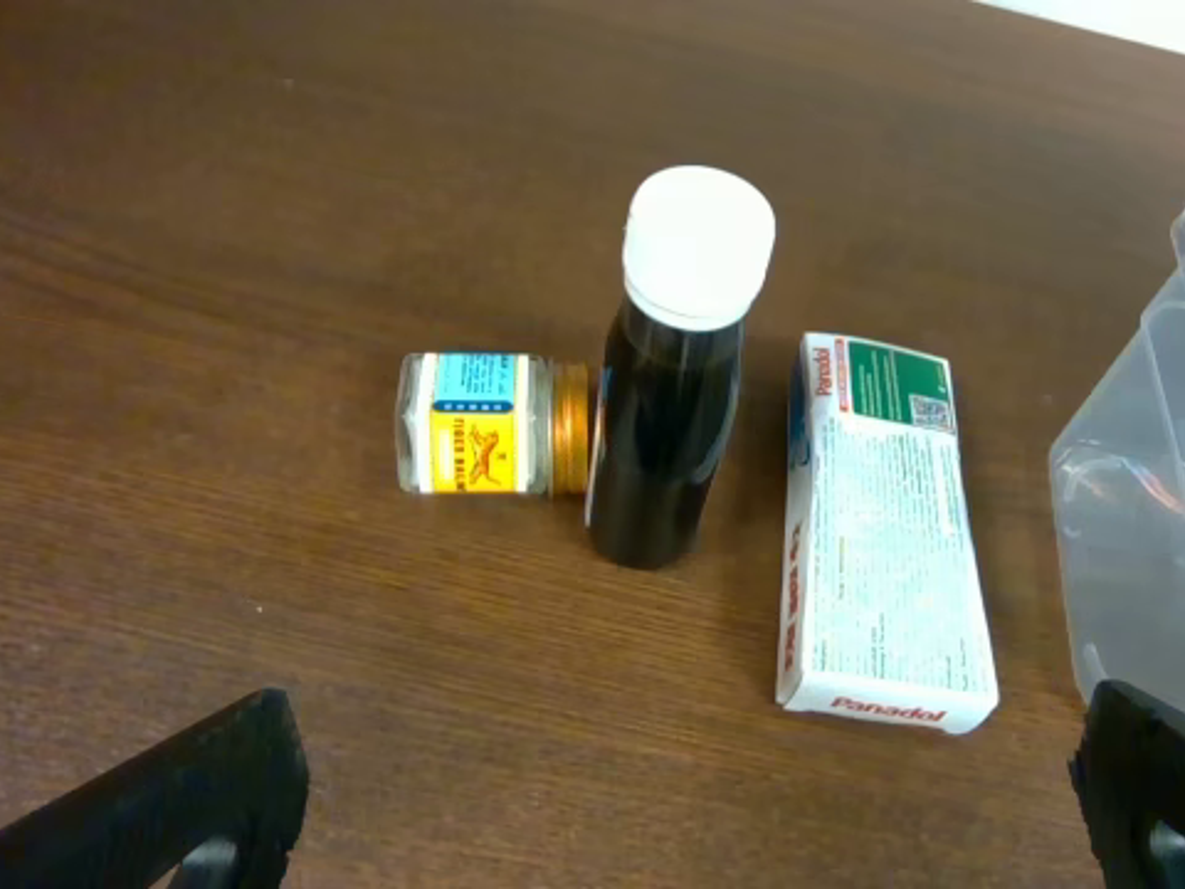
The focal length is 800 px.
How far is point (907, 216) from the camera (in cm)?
36.9
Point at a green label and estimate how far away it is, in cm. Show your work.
Position in the image: (902, 393)
Edge pixels: (853, 377), (950, 396)
Size in the image = √((950 - 853)² + (396 - 377)²) = 99 px
Physical size ≈ 3.2 cm
Depth = focal length · physical size / size in the image = 800 · 3.2 / 99 = 25.9 cm
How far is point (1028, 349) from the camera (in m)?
0.326
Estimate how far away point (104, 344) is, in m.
0.250
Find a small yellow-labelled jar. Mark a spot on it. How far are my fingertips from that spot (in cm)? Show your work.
Where the fingertips would meet: at (690, 730), depth ≈ 9.5 cm
Small yellow-labelled jar: at (490, 408), depth ≈ 21.1 cm
Ahead = object depth - fingertip depth = 21.1 - 9.5 = 11.6 cm
Right of the fingertips ≈ -5.4 cm
Down from the fingertips ≈ -4.4 cm
Distance = √(ahead² + right² + down²) = √(11.6² + (-5.4)² + (-4.4)²) = 13.5 cm
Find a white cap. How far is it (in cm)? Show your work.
Position in the image: (699, 230)
Edge pixels: (676, 328), (715, 172)
Size in the image = √((715 - 676)² + (328 - 172)²) = 161 px
Physical size ≈ 3.4 cm
Depth = focal length · physical size / size in the image = 800 · 3.4 / 161 = 16.9 cm
